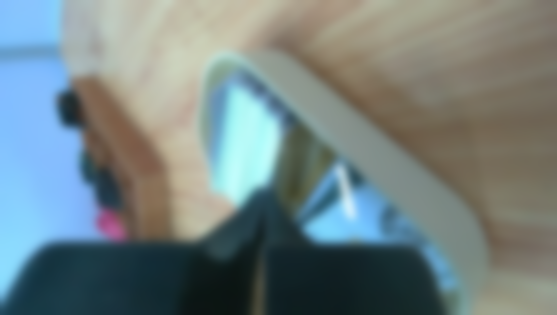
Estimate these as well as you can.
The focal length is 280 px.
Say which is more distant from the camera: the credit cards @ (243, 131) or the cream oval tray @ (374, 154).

The credit cards

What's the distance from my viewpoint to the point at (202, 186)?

355 millimeters

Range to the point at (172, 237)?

543 millimeters

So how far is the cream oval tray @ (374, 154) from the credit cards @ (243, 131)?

73 millimeters

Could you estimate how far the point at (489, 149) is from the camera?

118 millimeters

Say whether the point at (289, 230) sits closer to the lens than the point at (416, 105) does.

Yes

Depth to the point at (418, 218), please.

108 millimeters

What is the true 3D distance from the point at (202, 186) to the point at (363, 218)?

254 millimeters

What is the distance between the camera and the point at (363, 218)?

140 millimeters

